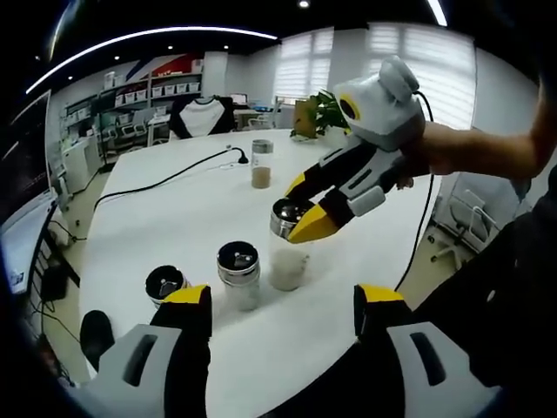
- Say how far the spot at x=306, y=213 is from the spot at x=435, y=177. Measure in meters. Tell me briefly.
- The distance is about 1.305 meters.
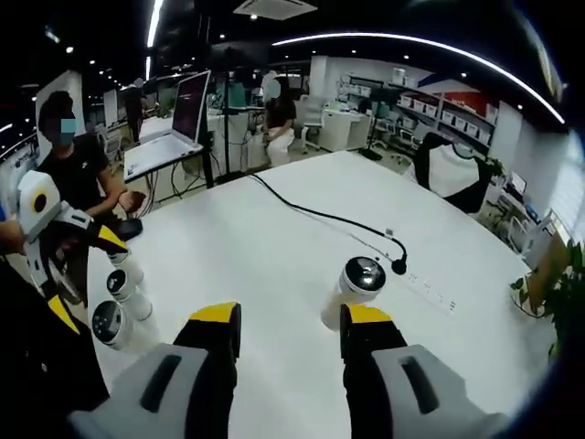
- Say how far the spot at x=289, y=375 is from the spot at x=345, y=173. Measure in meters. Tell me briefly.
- The distance is about 0.698 meters.
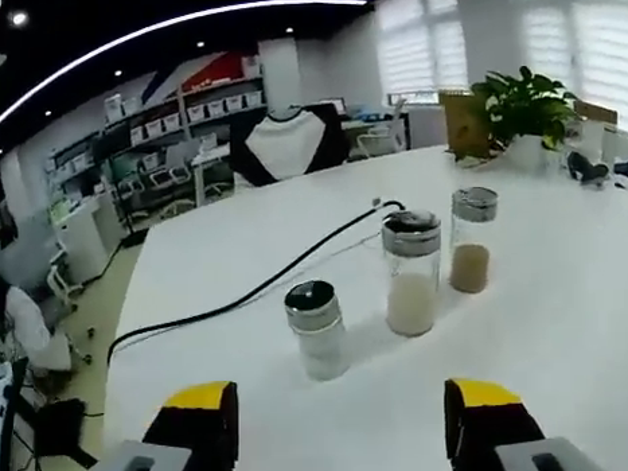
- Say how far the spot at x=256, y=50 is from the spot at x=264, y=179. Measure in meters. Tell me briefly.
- The distance is about 4.411 meters.
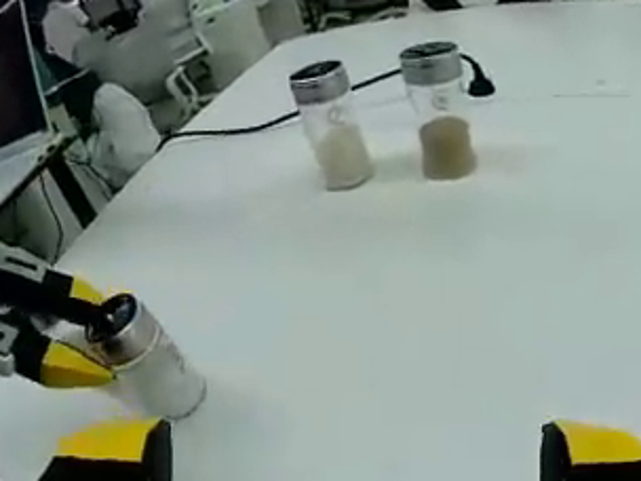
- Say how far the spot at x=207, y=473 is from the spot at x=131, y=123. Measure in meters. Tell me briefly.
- The distance is about 2.054 meters.
